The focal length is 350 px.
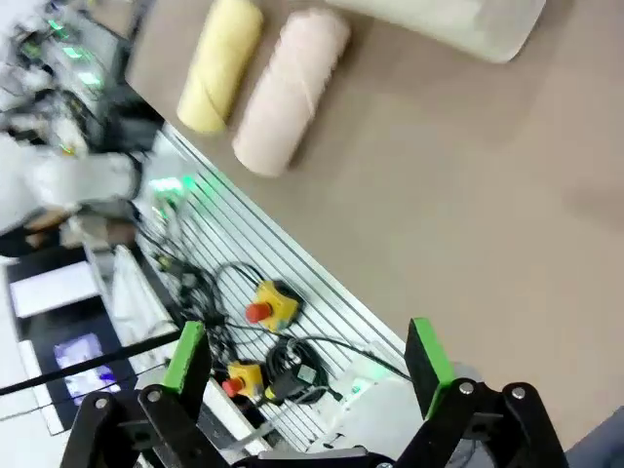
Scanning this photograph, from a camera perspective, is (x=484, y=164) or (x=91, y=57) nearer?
(x=484, y=164)

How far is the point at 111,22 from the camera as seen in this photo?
4.640 ft

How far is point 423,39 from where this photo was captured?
13.14 inches

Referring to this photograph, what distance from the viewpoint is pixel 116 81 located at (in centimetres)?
146.0

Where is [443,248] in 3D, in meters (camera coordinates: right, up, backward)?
(0.136, -0.007, -0.355)

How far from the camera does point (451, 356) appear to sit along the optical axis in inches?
14.17

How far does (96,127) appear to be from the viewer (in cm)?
154.1

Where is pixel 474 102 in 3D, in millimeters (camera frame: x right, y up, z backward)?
(162, 139, -312)

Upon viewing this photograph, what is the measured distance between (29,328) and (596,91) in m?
1.323

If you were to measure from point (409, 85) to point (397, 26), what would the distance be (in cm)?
7.7

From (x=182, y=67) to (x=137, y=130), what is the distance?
1.860 metres

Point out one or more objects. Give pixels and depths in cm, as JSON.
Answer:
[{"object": "pale peach towel", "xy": [290, 91], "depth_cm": 38.6}, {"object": "pale yellow towel", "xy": [220, 63], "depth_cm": 46.8}]

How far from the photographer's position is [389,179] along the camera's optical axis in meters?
0.384

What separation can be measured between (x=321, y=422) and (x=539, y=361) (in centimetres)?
53.1

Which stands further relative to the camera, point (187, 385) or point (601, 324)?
point (601, 324)

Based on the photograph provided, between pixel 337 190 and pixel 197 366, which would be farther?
pixel 337 190

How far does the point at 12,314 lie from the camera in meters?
0.796

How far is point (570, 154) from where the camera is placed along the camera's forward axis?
0.259 metres
